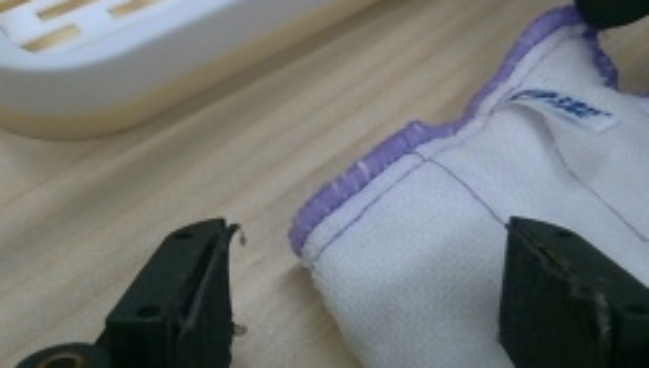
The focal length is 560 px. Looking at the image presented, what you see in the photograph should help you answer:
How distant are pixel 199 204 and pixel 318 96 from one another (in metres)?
0.049

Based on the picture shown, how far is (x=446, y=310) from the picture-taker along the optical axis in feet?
0.308

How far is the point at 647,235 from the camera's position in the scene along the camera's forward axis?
0.122 m

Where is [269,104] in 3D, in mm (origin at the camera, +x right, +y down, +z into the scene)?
(-16, -22, 159)

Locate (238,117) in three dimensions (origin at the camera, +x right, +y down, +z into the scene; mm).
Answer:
(-24, -18, 155)

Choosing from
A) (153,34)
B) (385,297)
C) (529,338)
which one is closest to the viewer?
(529,338)

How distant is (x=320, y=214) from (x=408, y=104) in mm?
60

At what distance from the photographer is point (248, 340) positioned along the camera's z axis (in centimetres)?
12.0

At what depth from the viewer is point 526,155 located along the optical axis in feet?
0.392

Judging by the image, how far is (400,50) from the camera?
0.179 m

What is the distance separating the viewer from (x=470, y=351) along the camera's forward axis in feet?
0.303

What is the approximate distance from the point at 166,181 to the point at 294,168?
0.108 feet

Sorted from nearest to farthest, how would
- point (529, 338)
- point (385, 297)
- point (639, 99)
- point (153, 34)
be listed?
1. point (529, 338)
2. point (385, 297)
3. point (153, 34)
4. point (639, 99)

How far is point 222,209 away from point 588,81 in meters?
0.102

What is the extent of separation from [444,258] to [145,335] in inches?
2.06

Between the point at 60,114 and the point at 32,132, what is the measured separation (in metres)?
0.012

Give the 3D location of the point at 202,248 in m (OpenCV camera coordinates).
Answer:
(-0.019, 0.010, 0.085)

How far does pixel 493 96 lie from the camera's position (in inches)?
5.57

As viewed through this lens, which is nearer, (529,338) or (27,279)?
(529,338)

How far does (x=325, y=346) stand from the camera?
121 mm

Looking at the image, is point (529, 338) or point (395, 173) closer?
point (529, 338)

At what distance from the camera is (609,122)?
124 mm

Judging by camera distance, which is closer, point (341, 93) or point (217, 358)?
point (217, 358)
